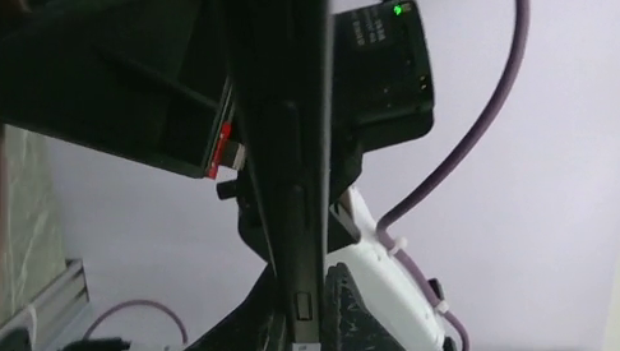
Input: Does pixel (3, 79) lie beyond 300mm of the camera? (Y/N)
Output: N
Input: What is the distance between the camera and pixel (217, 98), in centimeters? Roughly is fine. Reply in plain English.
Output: The camera sees pixel (217, 98) at a depth of 18cm.
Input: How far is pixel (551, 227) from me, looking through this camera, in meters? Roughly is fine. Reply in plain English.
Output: Along the camera's viewing axis, pixel (551, 227) is 0.89m out.
